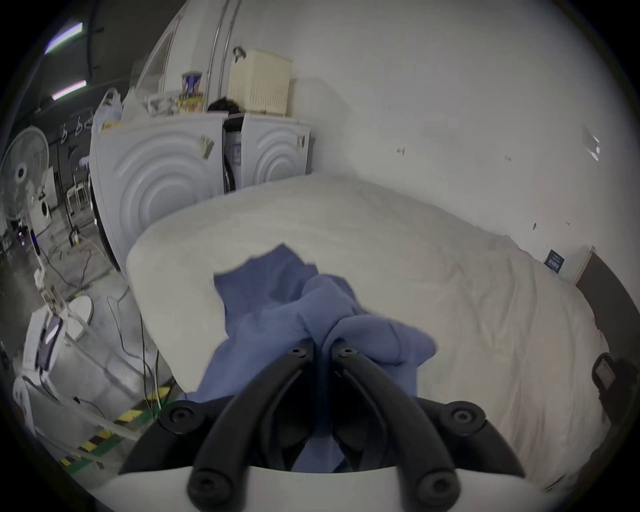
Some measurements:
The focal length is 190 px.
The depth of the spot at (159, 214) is 54.4 cm.
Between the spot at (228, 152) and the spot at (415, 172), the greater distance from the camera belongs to the spot at (415, 172).
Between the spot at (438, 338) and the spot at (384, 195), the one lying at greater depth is the spot at (384, 195).
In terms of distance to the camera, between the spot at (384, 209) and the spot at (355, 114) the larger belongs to the spot at (355, 114).
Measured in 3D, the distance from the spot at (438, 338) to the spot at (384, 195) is 75.5 cm.
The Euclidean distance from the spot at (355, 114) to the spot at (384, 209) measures 82.4 cm.
